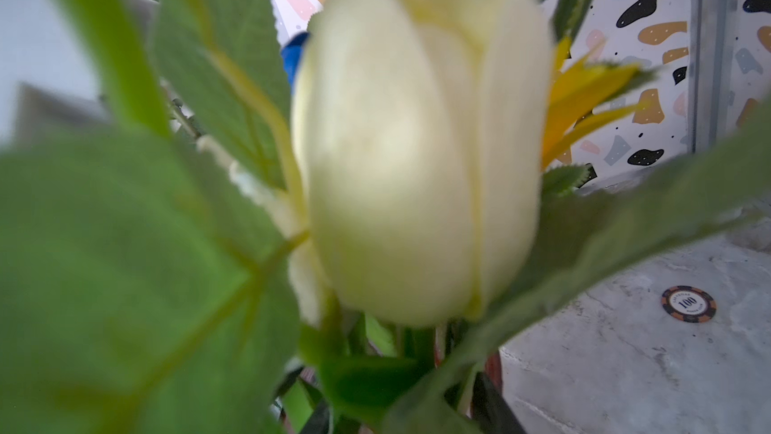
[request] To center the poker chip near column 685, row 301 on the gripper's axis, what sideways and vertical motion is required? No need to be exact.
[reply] It's 27 cm right and 11 cm down in the gripper's frame.
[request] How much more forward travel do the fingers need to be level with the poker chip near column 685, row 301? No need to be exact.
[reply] The poker chip near column 685, row 301: 17 cm.
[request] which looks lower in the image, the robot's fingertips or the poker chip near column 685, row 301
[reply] In the image, the robot's fingertips appear lower than the poker chip near column 685, row 301.
